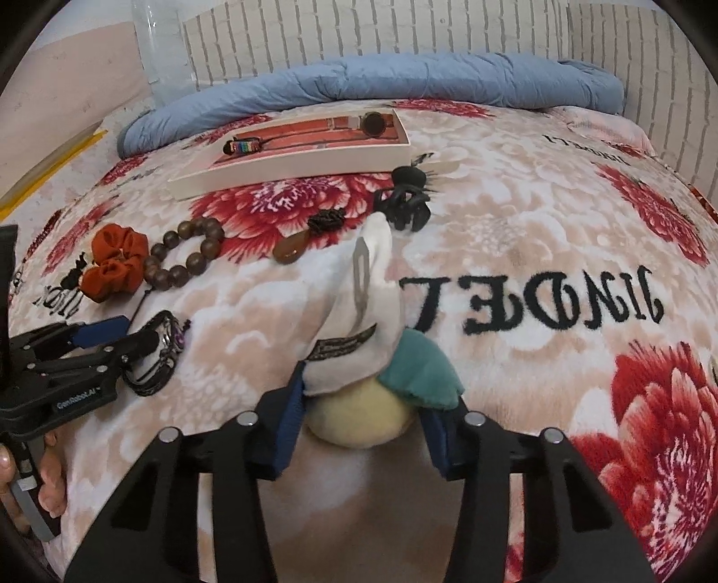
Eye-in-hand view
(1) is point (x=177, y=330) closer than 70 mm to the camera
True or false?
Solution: False.
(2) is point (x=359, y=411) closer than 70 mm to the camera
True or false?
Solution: False.
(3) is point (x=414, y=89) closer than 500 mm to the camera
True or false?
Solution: False.
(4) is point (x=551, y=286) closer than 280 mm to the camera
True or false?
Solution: True.
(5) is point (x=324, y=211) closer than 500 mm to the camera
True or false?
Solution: True.
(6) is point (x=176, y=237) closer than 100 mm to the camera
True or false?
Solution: False.
